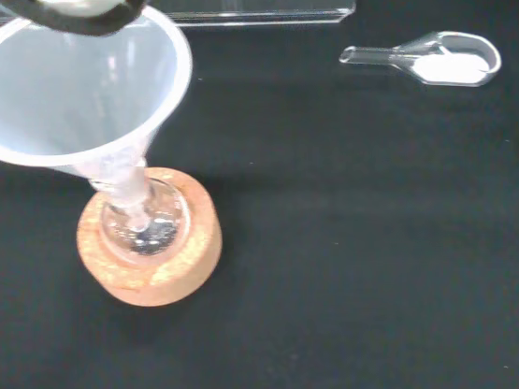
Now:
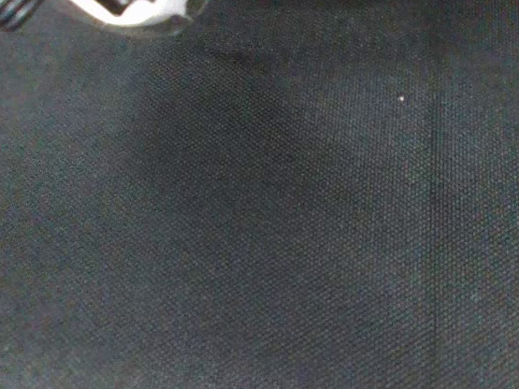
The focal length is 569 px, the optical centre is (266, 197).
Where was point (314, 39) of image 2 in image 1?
[476, 117]
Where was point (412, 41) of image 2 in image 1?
[510, 117]
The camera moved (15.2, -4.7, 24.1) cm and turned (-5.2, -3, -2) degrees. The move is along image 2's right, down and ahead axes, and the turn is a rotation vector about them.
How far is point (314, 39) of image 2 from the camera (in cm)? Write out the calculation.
In image 1: (476, 117)
Lens distortion: small
Corrected for the turn = (476, 117) rotated by (5.2, 3, 2) degrees = (518, 69)
Disparity in x = 518 - 314 = 204 px
Pixels from centre = 518 - 266 = 252 px
Depth = (focal length * move right - pixels from centre * move ahead) / disparity = (569 * 15.2 - 252 * 24.1) / 204 = (8648.8 - 6073.2) / 204 = 2575.6 / 204 = 12.6 cm
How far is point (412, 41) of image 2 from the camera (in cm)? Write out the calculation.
In image 1: (510, 117)
Lens distortion: small
Corrected for the turn = (510, 117) rotated by (5.2, 3, 2) degrees = (554, 70)
Disparity in x = 554 - 412 = 142 px
Pixels from centre = 554 - 266 = 288 px
Depth = (focal length * move right - pixels from centre * move ahead) / disparity = (569 * 15.2 - 288 * 24.1) / 142 = (8648.8 - 6940.8) / 142 = 1708 / 142 = 12.0 cm
